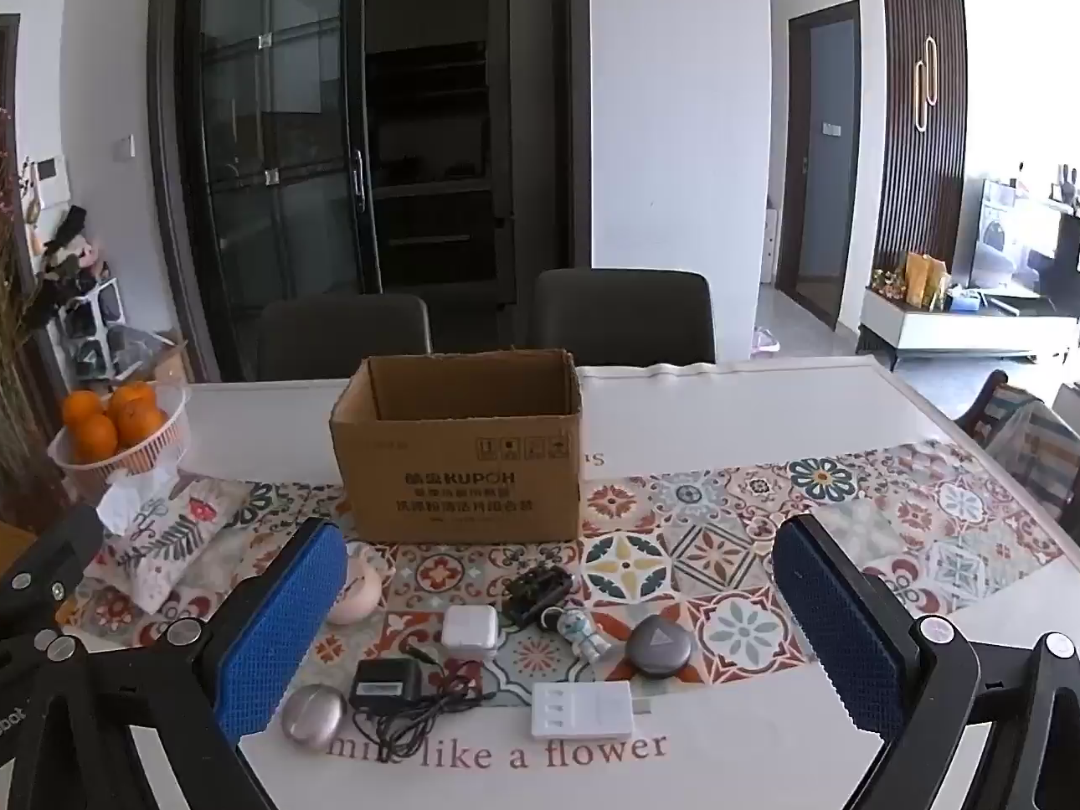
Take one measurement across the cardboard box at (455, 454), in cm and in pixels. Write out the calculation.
Physical size ≈ 20.3 cm
Edge pixels: (455, 355), (455, 542)
Apparent size = 542 − 355 = 187 px
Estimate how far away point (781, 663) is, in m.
0.359
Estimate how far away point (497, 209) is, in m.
1.795
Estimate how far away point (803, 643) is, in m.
0.374
